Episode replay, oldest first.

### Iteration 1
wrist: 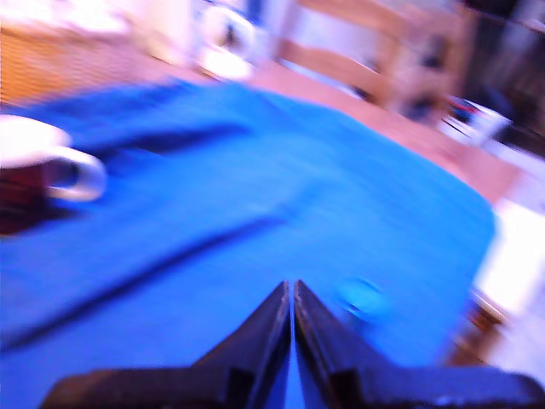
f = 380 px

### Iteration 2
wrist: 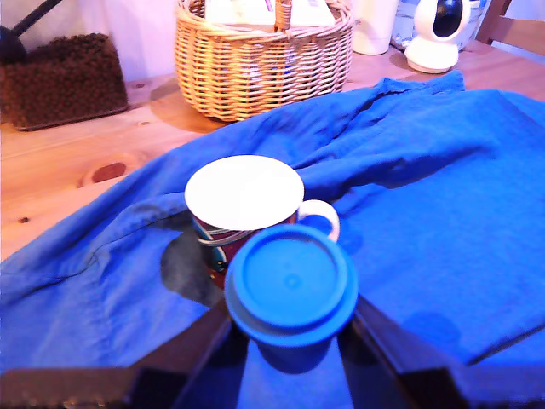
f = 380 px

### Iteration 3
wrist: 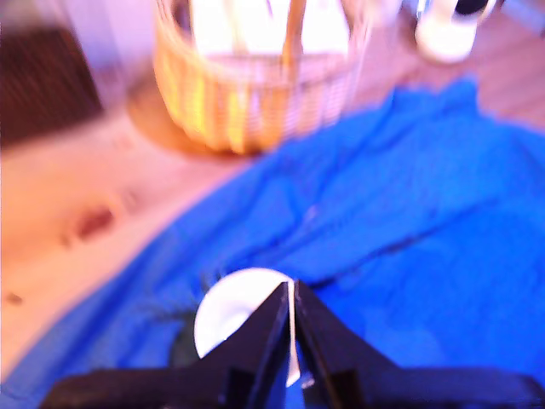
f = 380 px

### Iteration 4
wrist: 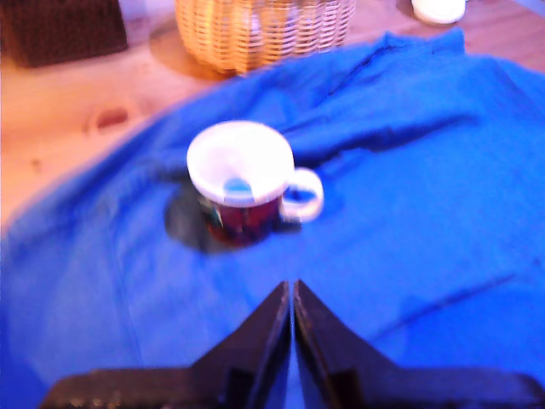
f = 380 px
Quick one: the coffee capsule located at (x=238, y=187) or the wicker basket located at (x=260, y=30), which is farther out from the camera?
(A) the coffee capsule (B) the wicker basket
(B)
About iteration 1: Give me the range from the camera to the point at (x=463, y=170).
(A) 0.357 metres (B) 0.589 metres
(B)
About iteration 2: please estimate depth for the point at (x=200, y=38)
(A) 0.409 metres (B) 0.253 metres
(A)
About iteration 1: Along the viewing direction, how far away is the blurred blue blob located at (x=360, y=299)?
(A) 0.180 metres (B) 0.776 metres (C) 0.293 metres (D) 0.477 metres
(C)
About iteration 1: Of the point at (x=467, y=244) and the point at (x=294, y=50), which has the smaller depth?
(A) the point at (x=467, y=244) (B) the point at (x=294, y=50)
(A)
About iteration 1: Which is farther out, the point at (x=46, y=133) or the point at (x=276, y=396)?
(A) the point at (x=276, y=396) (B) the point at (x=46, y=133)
(B)
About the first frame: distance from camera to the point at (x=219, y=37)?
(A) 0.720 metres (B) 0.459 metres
(A)
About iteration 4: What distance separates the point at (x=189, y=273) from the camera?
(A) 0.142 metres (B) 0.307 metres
(B)
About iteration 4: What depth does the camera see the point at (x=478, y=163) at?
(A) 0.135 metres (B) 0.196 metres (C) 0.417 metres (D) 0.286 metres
(C)
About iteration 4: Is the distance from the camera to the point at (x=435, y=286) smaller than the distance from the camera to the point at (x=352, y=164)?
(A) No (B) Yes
(B)
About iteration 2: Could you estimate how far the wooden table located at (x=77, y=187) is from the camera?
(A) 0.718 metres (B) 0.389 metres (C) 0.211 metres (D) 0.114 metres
(B)
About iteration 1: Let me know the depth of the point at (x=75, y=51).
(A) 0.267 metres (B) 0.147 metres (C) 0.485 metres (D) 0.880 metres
(C)
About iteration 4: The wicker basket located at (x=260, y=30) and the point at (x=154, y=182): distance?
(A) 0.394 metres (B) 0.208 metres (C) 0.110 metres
(B)
